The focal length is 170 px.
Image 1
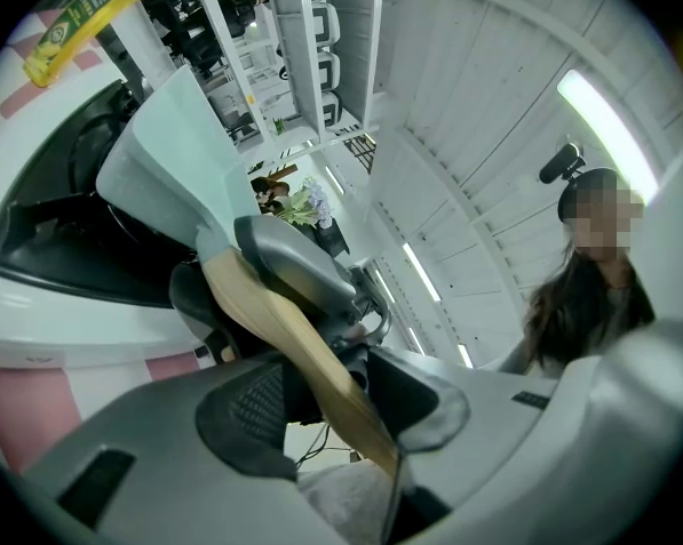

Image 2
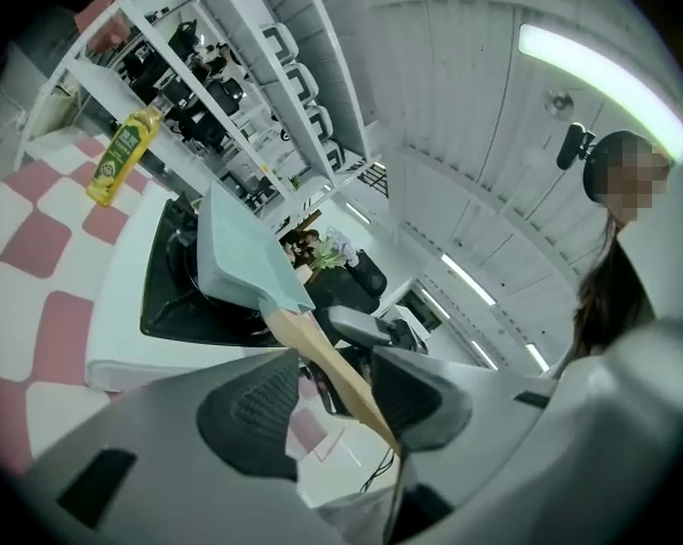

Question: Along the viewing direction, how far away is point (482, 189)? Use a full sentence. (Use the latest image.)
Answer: From where the picture was taken, point (482, 189) is about 1.63 m away.

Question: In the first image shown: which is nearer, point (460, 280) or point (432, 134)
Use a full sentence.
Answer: Checking point (460, 280) against point (432, 134), the one with less depth is point (432, 134).

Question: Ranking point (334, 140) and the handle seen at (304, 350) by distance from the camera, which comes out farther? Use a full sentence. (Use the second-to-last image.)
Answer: Looking at point (334, 140) and the handle seen at (304, 350), the one further back is point (334, 140).

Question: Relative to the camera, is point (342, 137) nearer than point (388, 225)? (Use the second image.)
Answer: Yep

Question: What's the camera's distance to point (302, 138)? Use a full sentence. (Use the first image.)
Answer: The depth of point (302, 138) is 1.49 m.

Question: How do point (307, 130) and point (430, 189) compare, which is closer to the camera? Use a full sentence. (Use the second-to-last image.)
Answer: Of the two, point (307, 130) and point (430, 189), the one nearest the camera is point (307, 130).

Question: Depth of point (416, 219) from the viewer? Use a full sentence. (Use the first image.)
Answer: Point (416, 219) sits 3.07 m from the camera.

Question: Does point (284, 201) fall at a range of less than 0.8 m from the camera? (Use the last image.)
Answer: Nope

